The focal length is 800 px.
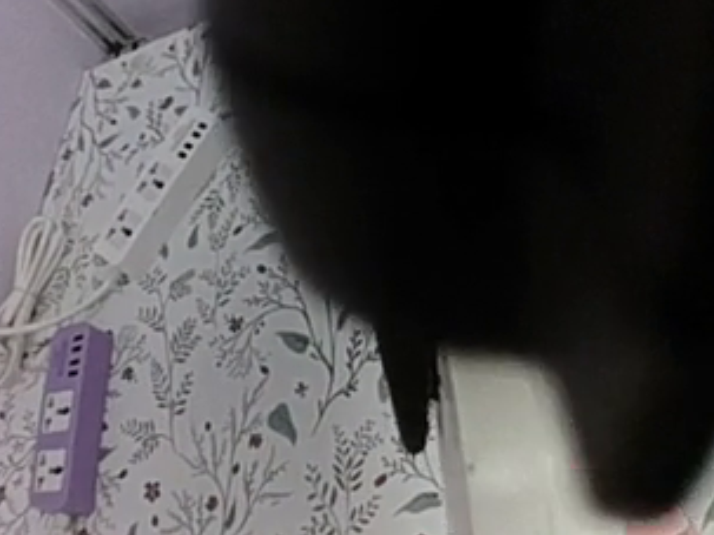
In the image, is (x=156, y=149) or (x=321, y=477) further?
(x=156, y=149)

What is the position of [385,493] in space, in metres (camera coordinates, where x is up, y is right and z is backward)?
(-0.140, 0.015, -0.488)

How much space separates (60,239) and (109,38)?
0.301 metres

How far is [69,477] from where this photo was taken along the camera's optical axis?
59.3 centimetres

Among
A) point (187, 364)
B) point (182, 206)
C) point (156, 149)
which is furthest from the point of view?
point (156, 149)

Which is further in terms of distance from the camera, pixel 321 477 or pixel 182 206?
pixel 182 206

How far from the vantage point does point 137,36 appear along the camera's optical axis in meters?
0.959

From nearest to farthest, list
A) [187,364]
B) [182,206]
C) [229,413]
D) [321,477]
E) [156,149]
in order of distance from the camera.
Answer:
[321,477]
[229,413]
[187,364]
[182,206]
[156,149]

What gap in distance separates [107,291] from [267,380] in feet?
0.711

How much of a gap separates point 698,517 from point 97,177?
2.104ft

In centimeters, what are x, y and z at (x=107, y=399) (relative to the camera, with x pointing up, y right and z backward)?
(-11.1, -20.9, -64.8)

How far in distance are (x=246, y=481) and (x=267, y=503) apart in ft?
0.082

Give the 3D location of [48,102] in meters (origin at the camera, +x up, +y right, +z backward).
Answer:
(0.176, -0.353, -0.856)

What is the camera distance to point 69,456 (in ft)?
1.972

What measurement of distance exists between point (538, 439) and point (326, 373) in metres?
0.473

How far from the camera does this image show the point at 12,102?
81.4 cm

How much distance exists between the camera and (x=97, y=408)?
63.7cm

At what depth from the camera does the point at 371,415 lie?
1.695 feet

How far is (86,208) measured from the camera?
0.782 metres

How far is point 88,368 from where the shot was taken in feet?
2.105

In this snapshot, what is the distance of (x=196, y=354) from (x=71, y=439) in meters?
0.124

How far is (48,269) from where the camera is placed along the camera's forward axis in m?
0.760
